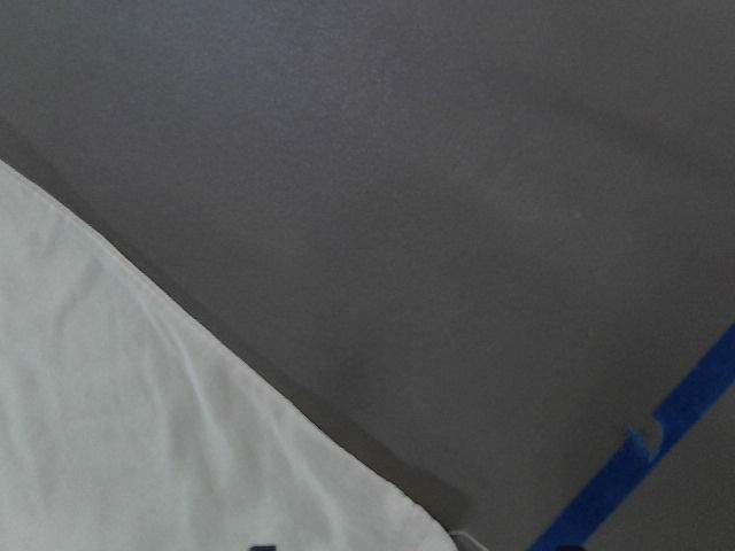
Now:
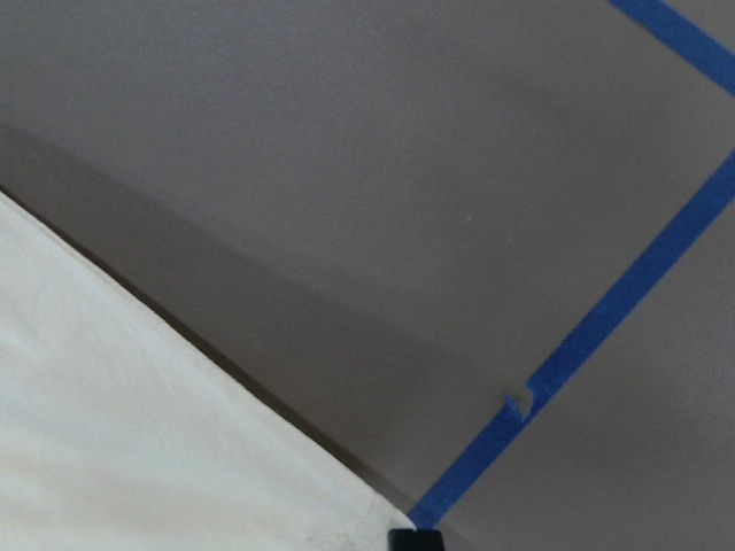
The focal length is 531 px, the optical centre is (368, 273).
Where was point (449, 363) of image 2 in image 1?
[555, 389]
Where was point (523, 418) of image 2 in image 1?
[650, 457]
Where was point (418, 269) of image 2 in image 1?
[515, 275]
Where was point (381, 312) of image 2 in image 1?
[471, 328]
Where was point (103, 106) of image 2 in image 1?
[155, 100]
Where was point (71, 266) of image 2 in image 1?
[114, 277]
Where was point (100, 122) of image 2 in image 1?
[150, 118]
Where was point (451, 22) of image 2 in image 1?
out of view
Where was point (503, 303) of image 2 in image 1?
[622, 316]
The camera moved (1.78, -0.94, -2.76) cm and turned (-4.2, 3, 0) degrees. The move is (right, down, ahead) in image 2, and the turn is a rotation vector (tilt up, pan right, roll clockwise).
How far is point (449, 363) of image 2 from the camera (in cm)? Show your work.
Match in image 1: (555, 389)
Lens distortion: small
With the camera's turn undone = (555, 389) rotated by (4.2, -3, 0) degrees = (522, 347)
Parallax in x = 522 - 449 = 73 px
Pixels from centre = 522 - 368 = 154 px
Depth = (focal length · move right - pixels from centre · move ahead) / parallax = (531 · 1.78 - 154 · (-2.76)) / 73 = (945.18 - (-425.04)) / 73 = 1370.22 / 73 = 18.8 cm
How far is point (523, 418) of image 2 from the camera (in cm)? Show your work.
Match in image 1: (650, 457)
Lens distortion: small
With the camera's turn undone = (650, 457) rotated by (4.2, -3, 0) degrees = (610, 410)
Parallax in x = 610 - 523 = 87 px
Pixels from centre = 610 - 368 = 242 px
Depth = (focal length · move right - pixels from centre · move ahead) / parallax = (531 · 1.78 - 242 · (-2.76)) / 87 = (945.18 - (-667.92)) / 87 = 1613.1 / 87 = 18.5 cm
